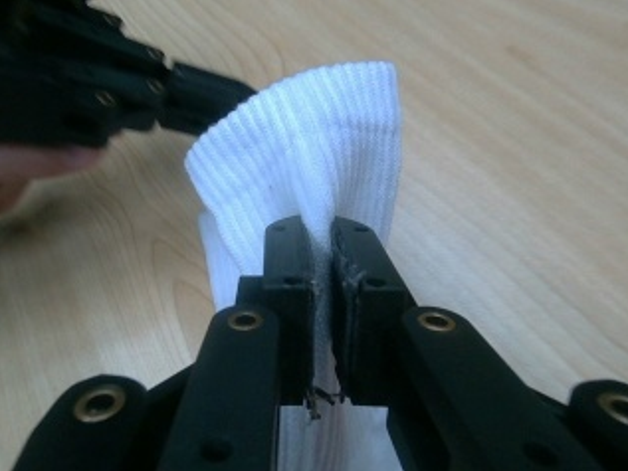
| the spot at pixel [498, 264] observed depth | 19.1cm |
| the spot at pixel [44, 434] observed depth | 4.9cm |
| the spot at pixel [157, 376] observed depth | 17.9cm |
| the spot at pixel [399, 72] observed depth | 25.5cm |
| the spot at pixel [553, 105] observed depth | 23.1cm |
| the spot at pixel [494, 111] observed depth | 23.3cm |
